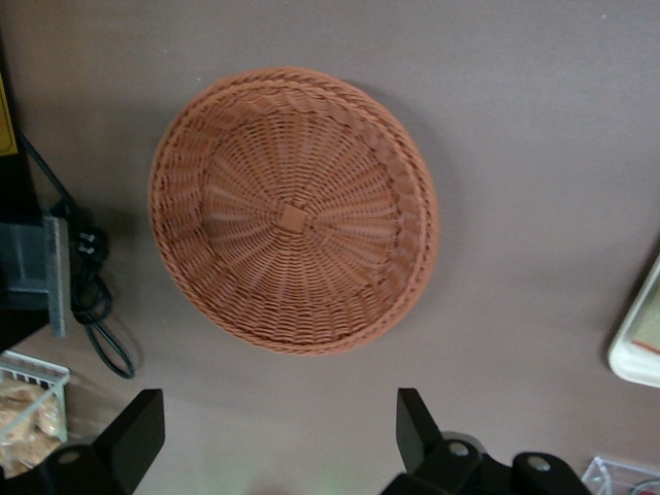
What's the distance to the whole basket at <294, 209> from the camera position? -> approx. 426 mm
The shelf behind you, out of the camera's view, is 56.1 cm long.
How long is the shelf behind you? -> 56.1 cm
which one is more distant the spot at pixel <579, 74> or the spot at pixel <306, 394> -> the spot at pixel <306, 394>
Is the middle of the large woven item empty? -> Yes, there is nothing inside it.
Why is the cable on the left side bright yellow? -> It isn't yellow; it's black.
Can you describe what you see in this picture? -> A round woven basket sits on a plain grey surface, with a coiled black cable and a white crate of bagged items to the left, parts of other containers on the right, and my black gripper at the bottom.
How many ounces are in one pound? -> 16 ounces
